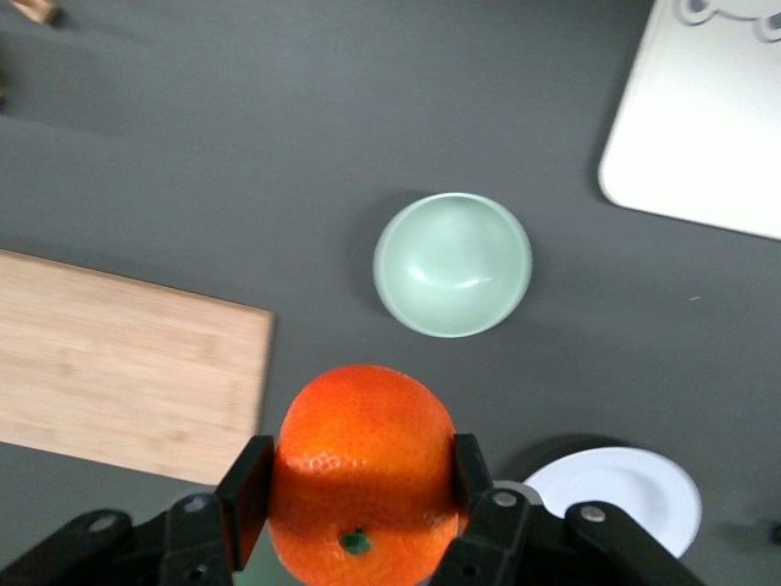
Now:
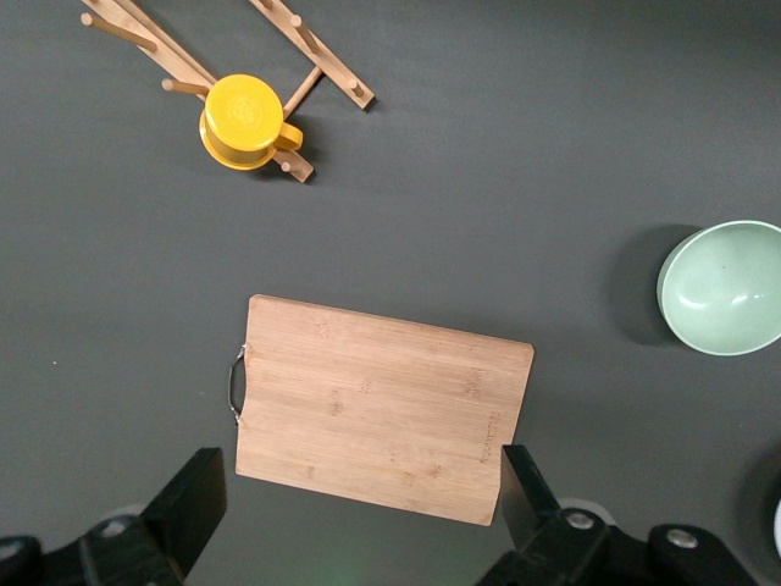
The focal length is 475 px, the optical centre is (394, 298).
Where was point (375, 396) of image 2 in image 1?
[105, 358]
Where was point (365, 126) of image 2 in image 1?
[56, 46]
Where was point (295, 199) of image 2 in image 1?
out of view
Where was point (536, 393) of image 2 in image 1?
[281, 362]
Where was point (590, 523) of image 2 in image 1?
on the gripper
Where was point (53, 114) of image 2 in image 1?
out of view
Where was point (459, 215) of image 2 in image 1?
[179, 163]
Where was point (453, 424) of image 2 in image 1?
[191, 390]
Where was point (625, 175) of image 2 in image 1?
[360, 129]
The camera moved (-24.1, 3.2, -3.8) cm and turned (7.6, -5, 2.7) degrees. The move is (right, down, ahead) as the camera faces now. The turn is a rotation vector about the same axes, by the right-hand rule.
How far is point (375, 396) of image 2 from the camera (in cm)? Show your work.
Same point in image 1: (105, 358)
Lens distortion: small
Corrected for the turn = (105, 358) rotated by (-7.6, 5, -2.7) degrees = (157, 432)
Shift in x = 157 − 375 = -218 px
Pixels from centre = 157 − 394 = -237 px
Depth = (focal length × move right − pixels from centre × move ahead) ÷ shift = (475 × (-24.1) − (-237) × (-3.8)) ÷ (-218) = (-11447.5 − 900.6) ÷ (-218) = -12348.1 ÷ (-218) = 56.6 cm
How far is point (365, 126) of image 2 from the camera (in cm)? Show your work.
Same point in image 1: (56, 46)
Lens distortion: small
Corrected for the turn = (56, 46) rotated by (-7.6, 5, -2.7) degrees = (122, 146)
Shift in x = 122 − 365 = -243 px
Pixels from centre = 122 − 394 = -272 px
Depth = (focal length × move right − pixels from centre × move ahead) ÷ shift = (475 × (-24.1) − (-272) × (-3.8)) ÷ (-243) = (-11447.5 − 1033.6) ÷ (-243) = -12481.1 ÷ (-243) = 51.4 cm
